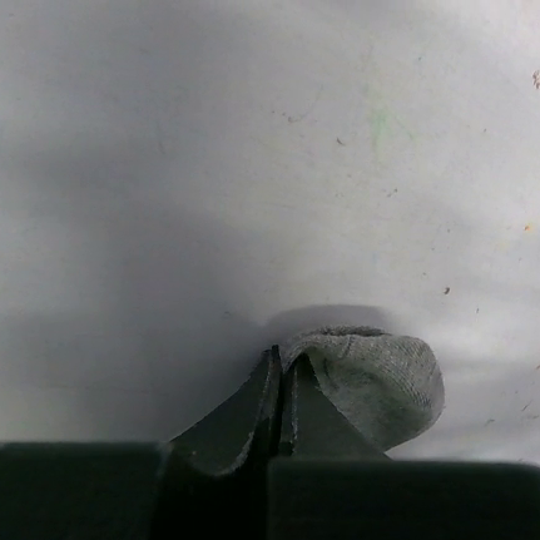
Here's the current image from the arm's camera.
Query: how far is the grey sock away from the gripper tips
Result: About 0.034 metres.
